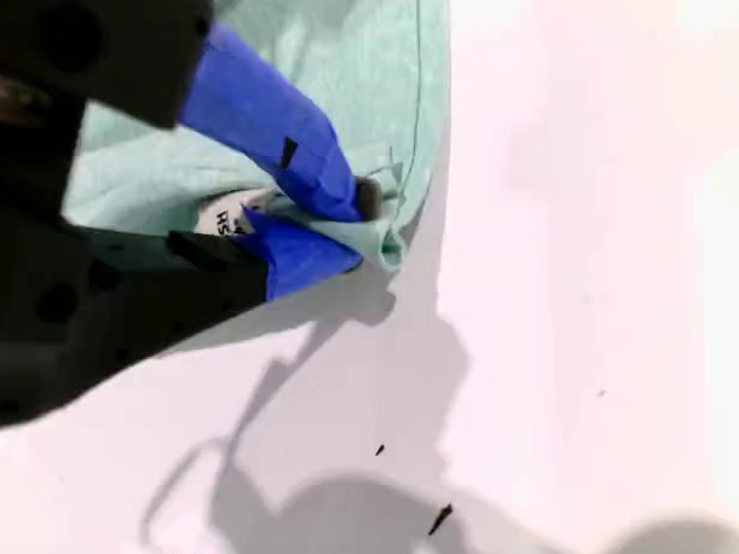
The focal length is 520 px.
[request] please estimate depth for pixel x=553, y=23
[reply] It's 4.4 in away.
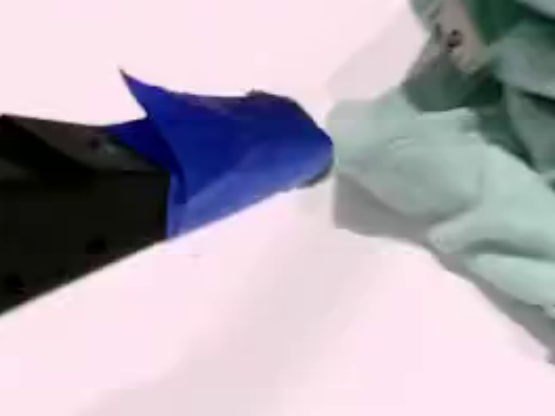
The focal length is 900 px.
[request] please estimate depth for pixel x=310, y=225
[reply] It's 8.5 in away.
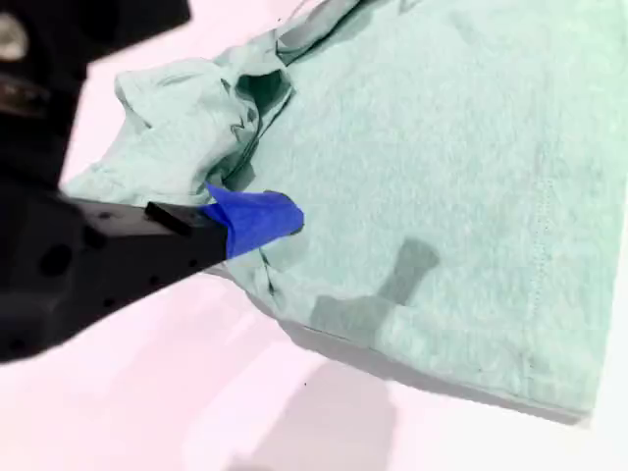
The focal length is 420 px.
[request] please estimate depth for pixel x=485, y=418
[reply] It's 4.7 in away.
